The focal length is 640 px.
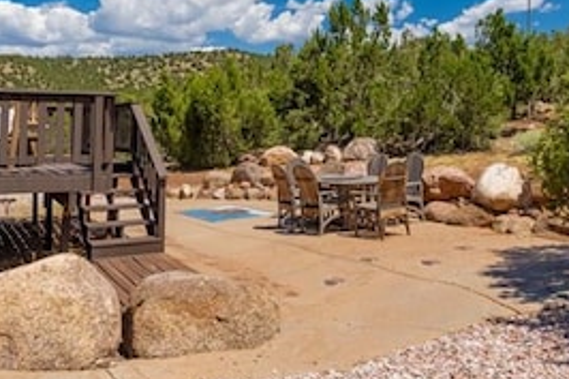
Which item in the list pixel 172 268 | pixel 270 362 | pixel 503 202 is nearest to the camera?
pixel 270 362

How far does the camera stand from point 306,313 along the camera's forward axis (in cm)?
541

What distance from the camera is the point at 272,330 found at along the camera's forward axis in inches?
187

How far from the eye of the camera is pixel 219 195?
1421 centimetres

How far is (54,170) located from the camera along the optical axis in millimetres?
6238

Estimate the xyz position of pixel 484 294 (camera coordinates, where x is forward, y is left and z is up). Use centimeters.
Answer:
(596, -178, -90)

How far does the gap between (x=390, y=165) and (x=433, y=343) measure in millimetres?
4524

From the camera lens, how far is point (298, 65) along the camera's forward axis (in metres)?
19.4

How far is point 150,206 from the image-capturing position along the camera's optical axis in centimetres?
702

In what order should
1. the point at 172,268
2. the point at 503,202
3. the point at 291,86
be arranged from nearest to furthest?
the point at 172,268 → the point at 503,202 → the point at 291,86

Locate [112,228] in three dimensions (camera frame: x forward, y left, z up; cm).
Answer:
(680, 181, -37)

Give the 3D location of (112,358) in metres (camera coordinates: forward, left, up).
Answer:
(4.23, 1.10, -1.05)

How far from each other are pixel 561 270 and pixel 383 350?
3191mm

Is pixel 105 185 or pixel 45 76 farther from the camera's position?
pixel 45 76

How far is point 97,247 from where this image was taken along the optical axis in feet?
21.4

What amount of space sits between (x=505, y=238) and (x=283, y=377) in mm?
5698

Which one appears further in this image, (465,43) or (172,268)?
(465,43)

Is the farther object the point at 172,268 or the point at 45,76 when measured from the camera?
the point at 45,76

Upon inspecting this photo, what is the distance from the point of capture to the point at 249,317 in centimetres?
461

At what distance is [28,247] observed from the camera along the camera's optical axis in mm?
7958

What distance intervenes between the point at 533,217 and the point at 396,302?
503cm

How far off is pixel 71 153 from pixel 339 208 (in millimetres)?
4147

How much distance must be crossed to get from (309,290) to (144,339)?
2.20 meters
